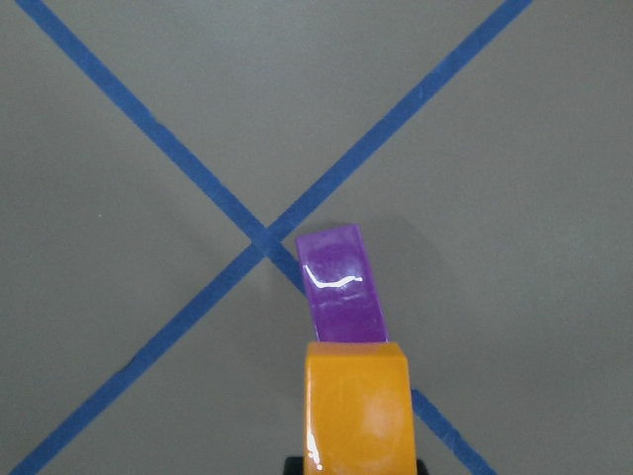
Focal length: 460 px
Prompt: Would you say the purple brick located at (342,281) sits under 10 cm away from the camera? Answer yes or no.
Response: no

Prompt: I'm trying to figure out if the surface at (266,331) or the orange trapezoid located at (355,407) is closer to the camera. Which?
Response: the orange trapezoid located at (355,407)

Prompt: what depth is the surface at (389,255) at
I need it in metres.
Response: 0.234 m

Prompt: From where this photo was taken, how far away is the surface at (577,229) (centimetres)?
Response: 23.4 cm

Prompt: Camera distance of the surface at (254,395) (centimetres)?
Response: 23.5 cm

